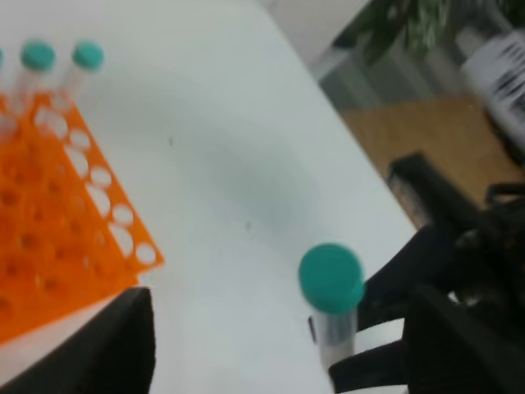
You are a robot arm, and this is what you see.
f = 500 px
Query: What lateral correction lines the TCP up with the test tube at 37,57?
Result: Left by 0.148 metres.
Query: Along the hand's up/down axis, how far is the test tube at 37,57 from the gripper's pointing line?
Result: Up by 0.034 metres.
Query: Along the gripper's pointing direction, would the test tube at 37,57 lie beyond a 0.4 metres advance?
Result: No.
